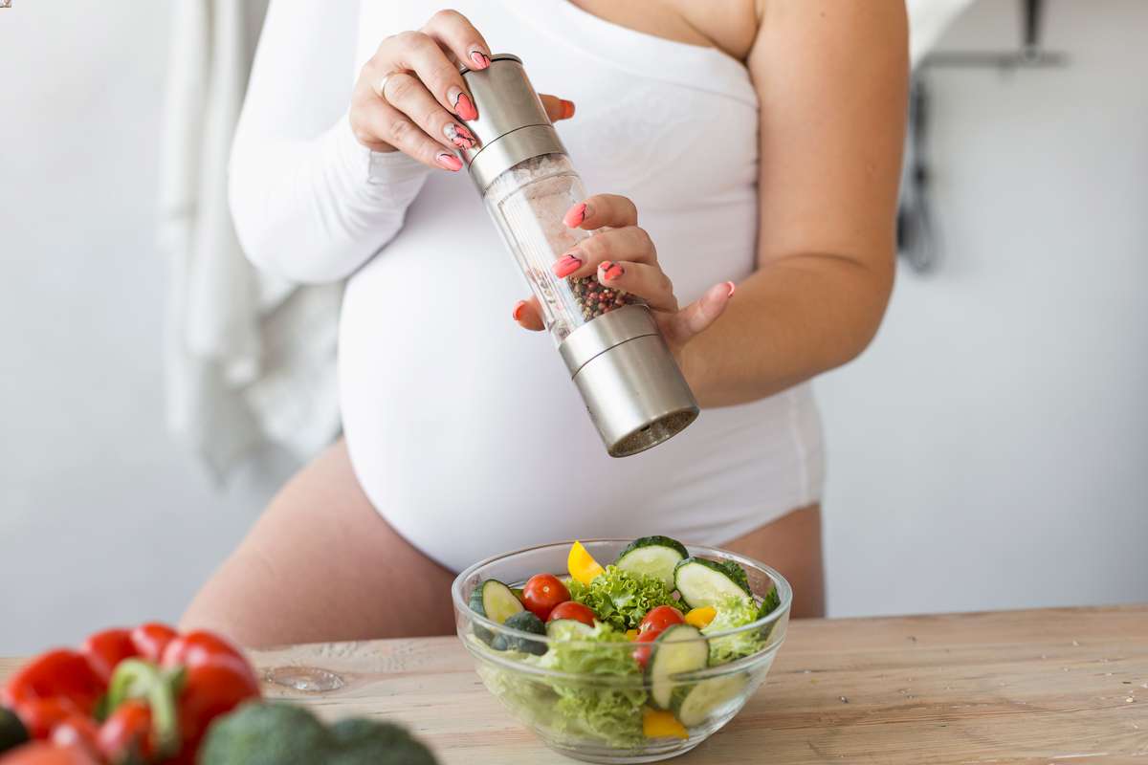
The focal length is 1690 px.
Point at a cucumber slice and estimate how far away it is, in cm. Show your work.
Pixel: (673, 661)
Edge pixels: (651, 702), (694, 627)
Size in the image = sqrt((694 - 651)**2 + (702 - 627)**2) = 86 px
Real size ~ 4.2 cm
Depth = focal length * real size / size in the image = 1690 * 4.2 / 86 = 82.5 cm
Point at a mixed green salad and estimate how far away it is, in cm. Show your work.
Pixel: (601, 637)
Edge pixels: (481, 665), (773, 622)
Size in the image = sqrt((773 - 481)**2 + (665 - 622)**2) = 295 px
Real size ~ 15.0 cm
Depth = focal length * real size / size in the image = 1690 * 15.0 / 295 = 85.9 cm
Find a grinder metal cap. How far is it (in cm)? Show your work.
Pixel: (628, 380)
Edge pixels: (597, 317), (660, 442)
Size in the image = sqrt((660 - 597)**2 + (442 - 317)**2) = 140 px
Real size ~ 7.6 cm
Depth = focal length * real size / size in the image = 1690 * 7.6 / 140 = 91.7 cm
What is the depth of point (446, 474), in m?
1.168
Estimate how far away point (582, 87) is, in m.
1.181
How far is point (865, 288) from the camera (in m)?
1.184
